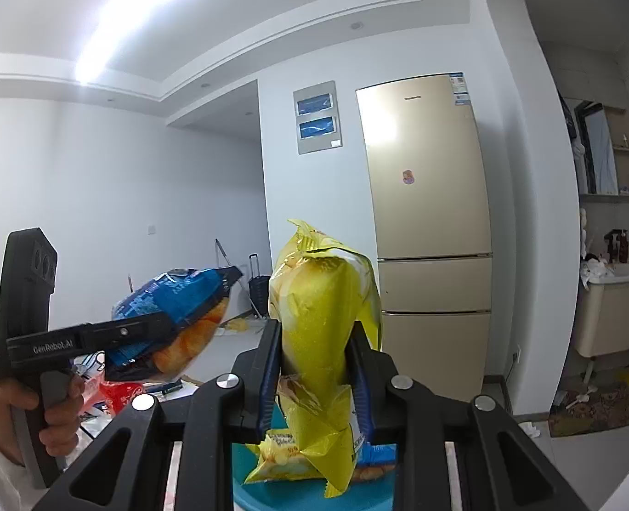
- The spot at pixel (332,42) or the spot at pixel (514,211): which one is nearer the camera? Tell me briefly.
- Pretty sure it's the spot at pixel (514,211).
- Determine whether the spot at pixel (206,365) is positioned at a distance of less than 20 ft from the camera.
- Yep.
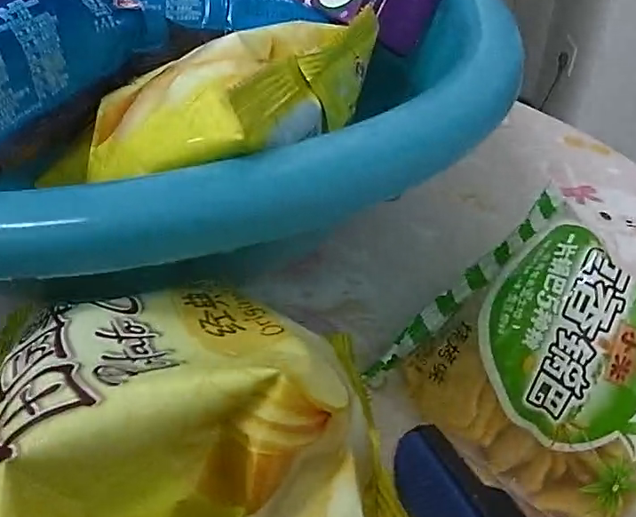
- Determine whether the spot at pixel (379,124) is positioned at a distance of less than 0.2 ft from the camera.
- Nope.
